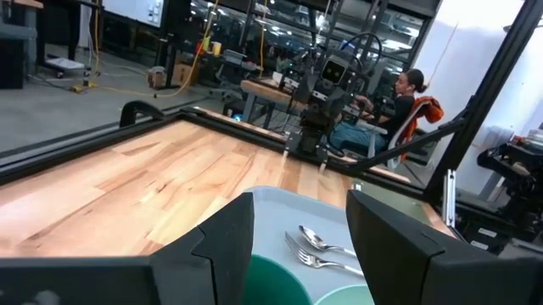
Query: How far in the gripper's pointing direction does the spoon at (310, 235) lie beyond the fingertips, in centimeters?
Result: 25.1 cm
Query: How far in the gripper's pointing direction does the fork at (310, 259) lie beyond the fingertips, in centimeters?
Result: 20.8 cm
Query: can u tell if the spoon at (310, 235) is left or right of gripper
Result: right
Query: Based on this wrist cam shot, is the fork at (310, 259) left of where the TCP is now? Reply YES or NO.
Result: NO
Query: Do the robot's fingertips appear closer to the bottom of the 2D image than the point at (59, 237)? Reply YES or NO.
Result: NO
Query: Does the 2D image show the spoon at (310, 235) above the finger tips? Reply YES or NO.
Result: NO
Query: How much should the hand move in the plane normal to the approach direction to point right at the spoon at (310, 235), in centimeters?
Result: right 4.3 cm, down 19.9 cm
